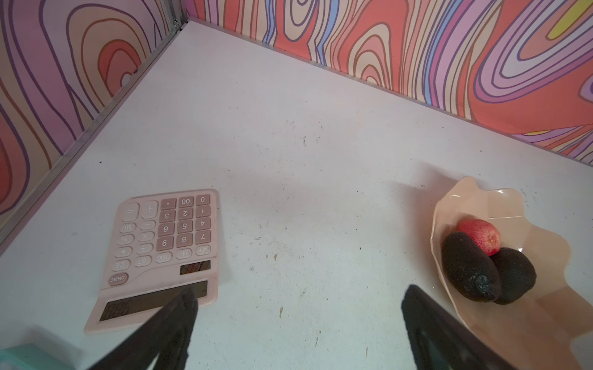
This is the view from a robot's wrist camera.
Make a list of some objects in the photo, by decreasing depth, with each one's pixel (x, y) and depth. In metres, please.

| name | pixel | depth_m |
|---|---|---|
| red round fruit | [483, 233] | 0.323 |
| dark avocado | [518, 275] | 0.298 |
| dark avocado | [474, 274] | 0.282 |
| pink calculator | [161, 245] | 0.250 |

